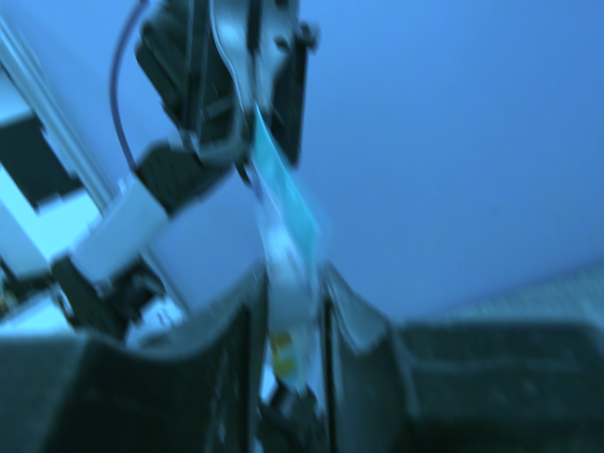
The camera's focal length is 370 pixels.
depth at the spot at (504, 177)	0.620 m
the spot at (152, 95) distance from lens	0.659 m
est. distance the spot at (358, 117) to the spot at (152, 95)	0.368 m
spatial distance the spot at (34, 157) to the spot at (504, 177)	1.767 m
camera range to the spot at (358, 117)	0.618 m
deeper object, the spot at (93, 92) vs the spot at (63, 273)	the spot at (93, 92)
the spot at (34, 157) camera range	1.550 m
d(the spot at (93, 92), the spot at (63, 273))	0.394 m
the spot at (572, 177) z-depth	0.606 m
